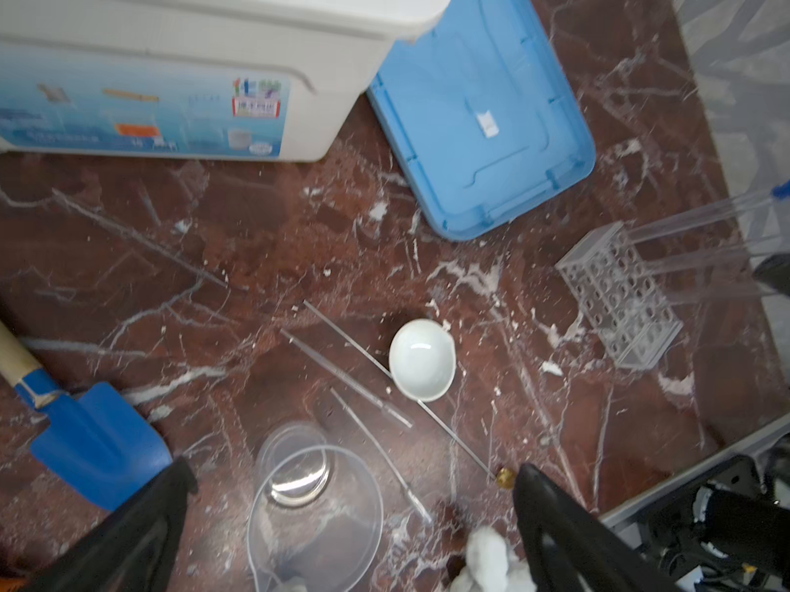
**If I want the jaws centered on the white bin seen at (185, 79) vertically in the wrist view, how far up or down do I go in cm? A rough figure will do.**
10cm up

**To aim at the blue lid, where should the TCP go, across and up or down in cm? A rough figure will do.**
14cm to the right and 10cm up

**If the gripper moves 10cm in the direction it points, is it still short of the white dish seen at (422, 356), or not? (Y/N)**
Y

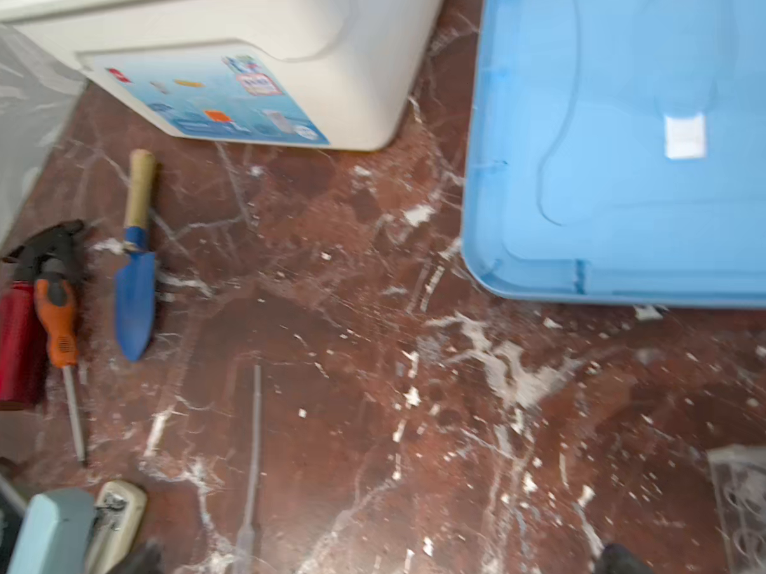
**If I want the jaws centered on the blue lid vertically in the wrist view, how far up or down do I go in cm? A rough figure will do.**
6cm up

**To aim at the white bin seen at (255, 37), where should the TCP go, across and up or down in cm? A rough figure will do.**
6cm to the left and 11cm up

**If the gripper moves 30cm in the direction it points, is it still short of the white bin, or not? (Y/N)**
N

